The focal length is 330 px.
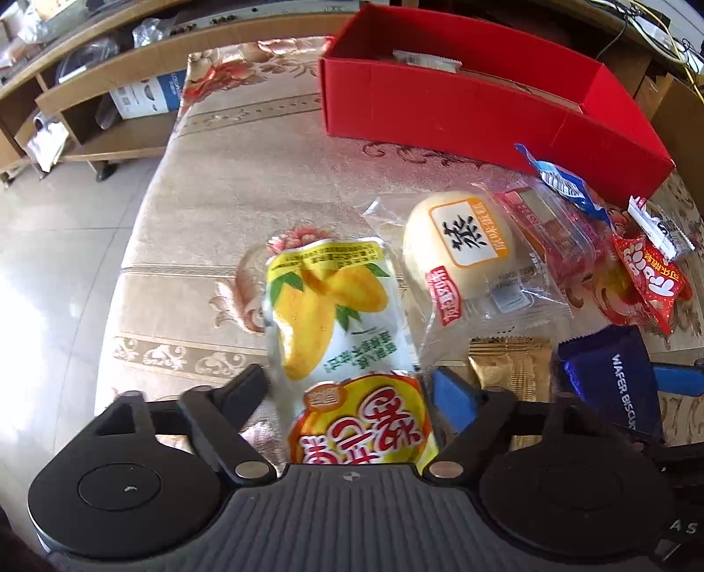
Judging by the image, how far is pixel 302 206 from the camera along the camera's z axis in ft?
0.660

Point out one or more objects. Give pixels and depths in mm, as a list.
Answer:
- yellow-red packet (361, 423): 121 mm
- floral beige cloth (247, 185): 211 mm
- red open box (440, 110): 190 mm
- round bun (458, 247): 144 mm
- mango pouch (335, 308): 148 mm
- blue wafer biscuit pack (616, 379): 140 mm

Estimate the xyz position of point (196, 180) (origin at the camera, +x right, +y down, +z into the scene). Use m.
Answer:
(-0.114, -0.086, 0.215)

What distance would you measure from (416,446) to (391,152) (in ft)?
0.639

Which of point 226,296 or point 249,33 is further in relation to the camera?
point 249,33

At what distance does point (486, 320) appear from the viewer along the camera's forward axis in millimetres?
169

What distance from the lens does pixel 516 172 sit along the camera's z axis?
21.9 cm

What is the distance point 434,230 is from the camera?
0.148 meters

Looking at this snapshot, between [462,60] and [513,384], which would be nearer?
[513,384]

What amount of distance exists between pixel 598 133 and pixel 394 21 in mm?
242

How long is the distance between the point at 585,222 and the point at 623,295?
2.51 inches

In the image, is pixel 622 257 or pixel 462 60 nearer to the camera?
pixel 622 257

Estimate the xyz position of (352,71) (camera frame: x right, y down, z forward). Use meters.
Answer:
(0.001, -0.144, 0.175)

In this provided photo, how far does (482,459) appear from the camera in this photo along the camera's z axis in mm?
63

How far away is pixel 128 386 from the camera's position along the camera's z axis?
0.151 meters

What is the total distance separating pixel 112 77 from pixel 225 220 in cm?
44.0

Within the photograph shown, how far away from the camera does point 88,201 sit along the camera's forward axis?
0.593m

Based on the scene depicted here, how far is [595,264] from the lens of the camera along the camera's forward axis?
16.1 centimetres
